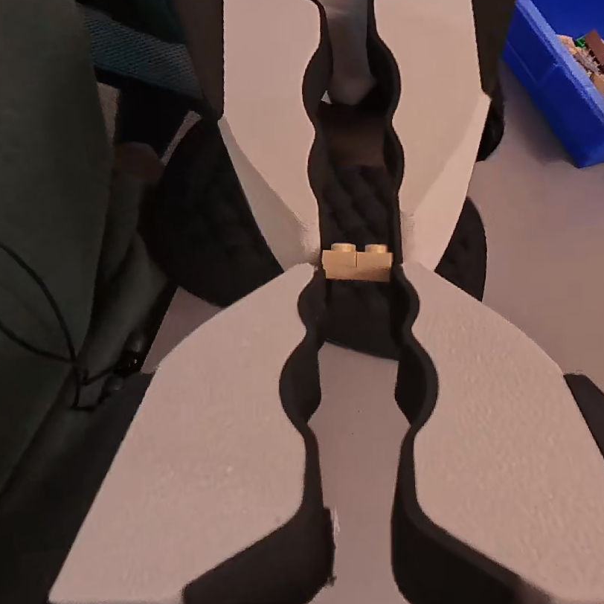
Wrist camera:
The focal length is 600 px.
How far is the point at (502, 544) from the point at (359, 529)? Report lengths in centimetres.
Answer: Roughly 22 cm in a straight line.
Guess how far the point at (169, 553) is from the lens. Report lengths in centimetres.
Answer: Its depth is about 7 cm.
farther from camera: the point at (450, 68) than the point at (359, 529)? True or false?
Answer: false
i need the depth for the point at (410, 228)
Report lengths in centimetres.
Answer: Roughly 14 cm.
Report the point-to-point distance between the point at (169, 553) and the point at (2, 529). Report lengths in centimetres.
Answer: It comes to 2 cm.
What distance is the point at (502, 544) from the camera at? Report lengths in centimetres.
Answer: Roughly 7 cm.
